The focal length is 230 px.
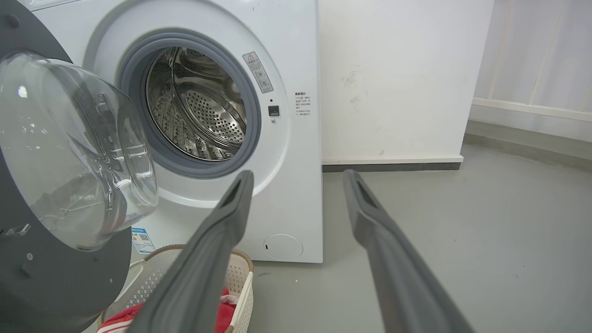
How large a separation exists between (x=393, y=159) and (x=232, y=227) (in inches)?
45.48

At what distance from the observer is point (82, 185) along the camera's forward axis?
0.288 m

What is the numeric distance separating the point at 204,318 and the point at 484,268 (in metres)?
0.849

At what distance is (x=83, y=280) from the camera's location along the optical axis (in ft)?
0.870

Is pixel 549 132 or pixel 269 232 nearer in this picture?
pixel 269 232

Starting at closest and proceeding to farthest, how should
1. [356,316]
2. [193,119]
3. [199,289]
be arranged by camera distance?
[199,289]
[356,316]
[193,119]

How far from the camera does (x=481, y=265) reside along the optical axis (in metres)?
0.647

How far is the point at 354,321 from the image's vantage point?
1.814 ft

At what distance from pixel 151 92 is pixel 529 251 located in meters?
1.215

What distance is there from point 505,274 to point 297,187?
637mm

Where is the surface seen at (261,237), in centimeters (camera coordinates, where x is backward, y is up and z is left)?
(-65.0, -20.4, 9.1)

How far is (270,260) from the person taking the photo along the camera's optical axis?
2.288 feet

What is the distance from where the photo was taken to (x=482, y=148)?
4.163ft

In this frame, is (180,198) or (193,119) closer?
(180,198)

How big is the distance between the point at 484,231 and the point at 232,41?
0.948 metres

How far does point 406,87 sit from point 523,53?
85.4cm

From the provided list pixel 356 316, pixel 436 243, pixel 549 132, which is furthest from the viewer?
pixel 549 132

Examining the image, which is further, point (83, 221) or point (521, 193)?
point (521, 193)

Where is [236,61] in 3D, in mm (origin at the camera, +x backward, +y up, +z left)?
(-460, 207, 114)

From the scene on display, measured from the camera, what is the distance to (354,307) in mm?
585

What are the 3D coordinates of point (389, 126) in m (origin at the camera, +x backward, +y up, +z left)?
(-1.053, 0.177, -0.442)

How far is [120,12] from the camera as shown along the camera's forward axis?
43.7cm

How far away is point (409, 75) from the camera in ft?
3.096
